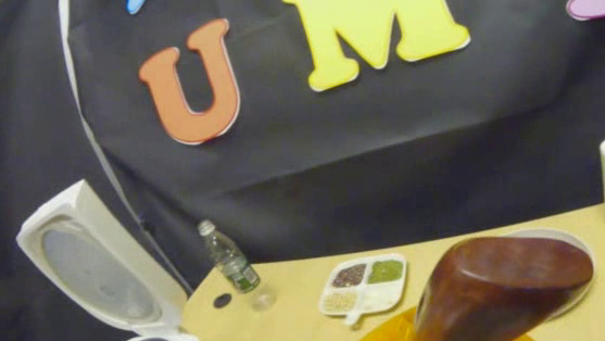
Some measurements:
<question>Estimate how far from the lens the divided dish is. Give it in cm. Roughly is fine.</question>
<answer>59 cm</answer>
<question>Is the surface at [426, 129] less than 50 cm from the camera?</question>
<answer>No</answer>
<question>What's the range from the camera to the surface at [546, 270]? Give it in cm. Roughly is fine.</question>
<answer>5 cm</answer>
